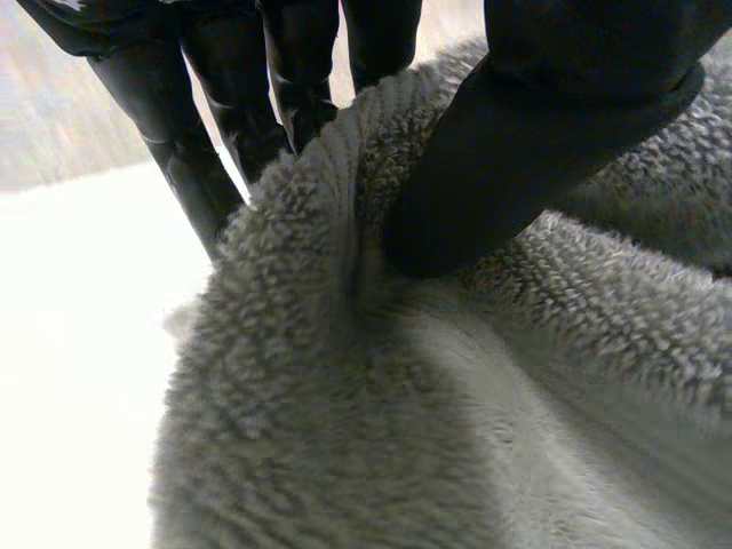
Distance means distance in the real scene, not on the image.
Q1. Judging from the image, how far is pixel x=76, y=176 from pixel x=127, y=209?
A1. 181 millimetres

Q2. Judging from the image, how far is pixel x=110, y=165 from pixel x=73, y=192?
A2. 79 millimetres

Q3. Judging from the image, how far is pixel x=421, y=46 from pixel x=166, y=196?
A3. 474 millimetres

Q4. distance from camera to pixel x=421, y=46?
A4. 728 millimetres

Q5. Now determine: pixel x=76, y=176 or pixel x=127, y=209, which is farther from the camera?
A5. pixel x=76, y=176

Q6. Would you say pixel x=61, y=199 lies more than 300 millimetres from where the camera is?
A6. yes

